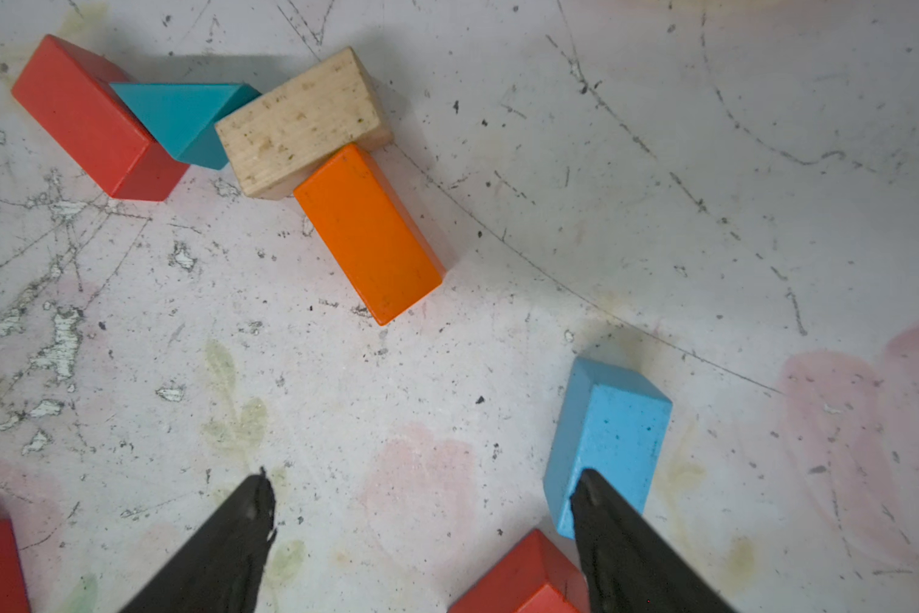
lateral and vertical end effector move to the teal triangle at <177, 110> = 9 centimetres to the left, 7 centimetres up
the orange block at <347, 199> distance from fingertips = 10 centimetres
alignment offset from the gripper axis to the plain-wood block at <320, 112> = 4 centimetres to the left, 7 centimetres up
the plain-wood block at <320, 112> distance along gripper axis = 10 centimetres
